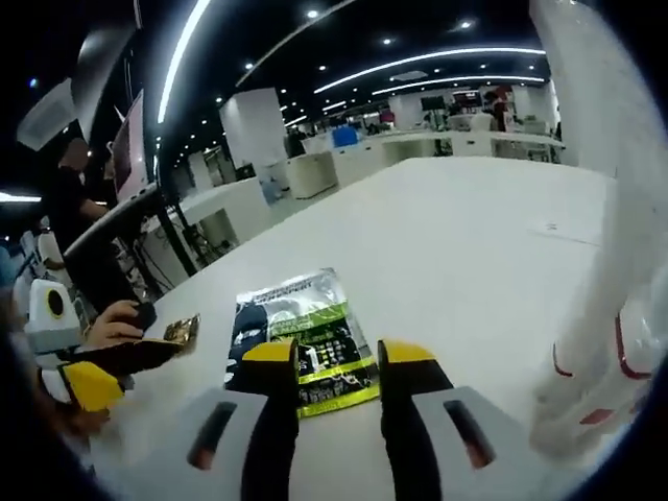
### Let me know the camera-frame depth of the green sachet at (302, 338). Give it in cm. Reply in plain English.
From the lens, the green sachet at (302, 338) is about 17.3 cm away.

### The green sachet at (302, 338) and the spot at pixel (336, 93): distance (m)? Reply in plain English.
Going straight from the green sachet at (302, 338) to the spot at pixel (336, 93) covers 6.185 m.

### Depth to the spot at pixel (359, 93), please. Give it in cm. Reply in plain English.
In camera coordinates, the spot at pixel (359, 93) has a depth of 495.1 cm.

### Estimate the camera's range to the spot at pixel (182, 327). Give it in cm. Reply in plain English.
The spot at pixel (182, 327) sits 20.8 cm from the camera.

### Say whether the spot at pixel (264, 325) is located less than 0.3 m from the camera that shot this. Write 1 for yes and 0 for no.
1

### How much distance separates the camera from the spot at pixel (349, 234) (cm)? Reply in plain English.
The distance from the camera to the spot at pixel (349, 234) is 33.3 cm.

